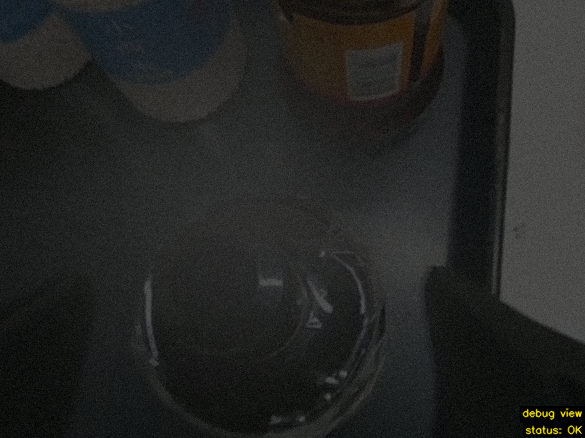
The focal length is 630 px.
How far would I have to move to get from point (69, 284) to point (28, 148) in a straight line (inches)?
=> 6.7 inches
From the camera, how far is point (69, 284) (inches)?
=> 5.3 inches
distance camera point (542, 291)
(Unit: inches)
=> 9.6 inches
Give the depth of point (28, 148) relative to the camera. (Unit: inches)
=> 11.1 inches
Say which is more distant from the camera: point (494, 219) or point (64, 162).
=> point (64, 162)
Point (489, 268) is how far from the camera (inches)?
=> 9.0 inches
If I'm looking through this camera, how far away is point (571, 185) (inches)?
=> 9.9 inches
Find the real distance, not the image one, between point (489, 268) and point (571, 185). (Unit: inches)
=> 2.2 inches
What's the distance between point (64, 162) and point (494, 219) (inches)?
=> 7.2 inches
